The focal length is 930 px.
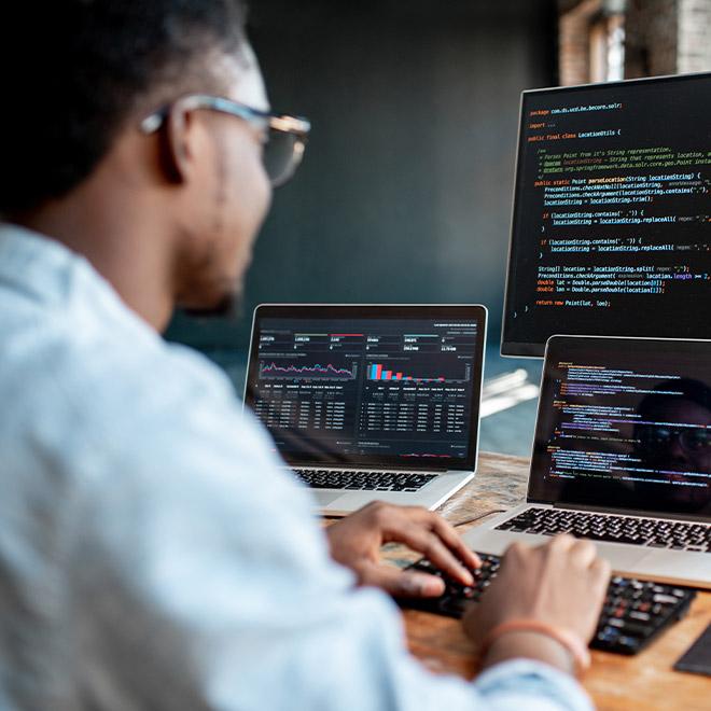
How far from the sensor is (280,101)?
28.5 feet

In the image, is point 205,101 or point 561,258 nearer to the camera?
point 205,101

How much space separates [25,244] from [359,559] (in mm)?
573

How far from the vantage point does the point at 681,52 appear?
5824 millimetres

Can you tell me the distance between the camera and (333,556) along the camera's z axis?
3.36 feet

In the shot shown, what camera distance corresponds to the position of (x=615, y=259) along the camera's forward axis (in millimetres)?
1420

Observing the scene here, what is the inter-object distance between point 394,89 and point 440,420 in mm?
7674

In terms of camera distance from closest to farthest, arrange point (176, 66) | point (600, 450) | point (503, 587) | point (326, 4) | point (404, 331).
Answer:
1. point (176, 66)
2. point (503, 587)
3. point (600, 450)
4. point (404, 331)
5. point (326, 4)

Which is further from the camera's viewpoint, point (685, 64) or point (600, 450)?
point (685, 64)

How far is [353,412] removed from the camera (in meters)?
1.62

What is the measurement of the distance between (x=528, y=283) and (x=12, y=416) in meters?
1.12

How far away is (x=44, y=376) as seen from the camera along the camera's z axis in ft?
1.57

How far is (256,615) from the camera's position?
1.44 feet

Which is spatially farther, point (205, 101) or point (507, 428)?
point (507, 428)

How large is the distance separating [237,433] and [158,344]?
0.32 feet

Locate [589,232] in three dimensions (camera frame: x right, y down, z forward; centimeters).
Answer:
(36, -19, 144)

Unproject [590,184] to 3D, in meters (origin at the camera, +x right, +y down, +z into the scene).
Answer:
(0.36, -0.26, 1.44)

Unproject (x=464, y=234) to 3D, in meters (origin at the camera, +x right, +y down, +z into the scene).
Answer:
(1.07, -1.19, 9.10)

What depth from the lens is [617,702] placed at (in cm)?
74

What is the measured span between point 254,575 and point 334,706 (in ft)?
0.25

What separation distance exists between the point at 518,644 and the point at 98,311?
0.41 m

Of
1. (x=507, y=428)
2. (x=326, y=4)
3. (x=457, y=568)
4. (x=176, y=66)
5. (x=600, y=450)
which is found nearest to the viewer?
(x=176, y=66)

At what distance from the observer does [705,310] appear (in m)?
1.36
